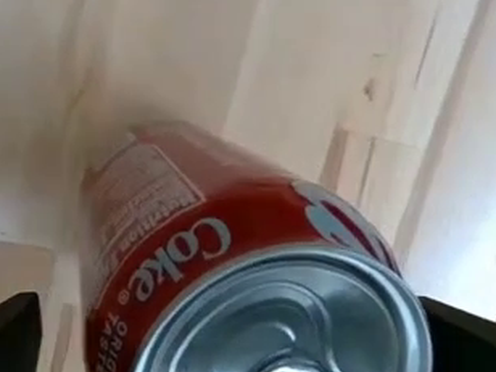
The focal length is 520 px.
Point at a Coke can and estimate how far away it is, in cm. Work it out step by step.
Position in the image: (248, 348)
Edge pixels: (86, 318), (425, 318)
Span in pixels = 425 - 86 = 339 px
Physical span ~ 5.7 cm
Depth = focal length * physical span / span in pixels = 520 * 5.7 / 339 = 8.7 cm
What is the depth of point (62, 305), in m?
0.20
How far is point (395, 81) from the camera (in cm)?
20.5
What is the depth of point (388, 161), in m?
0.21
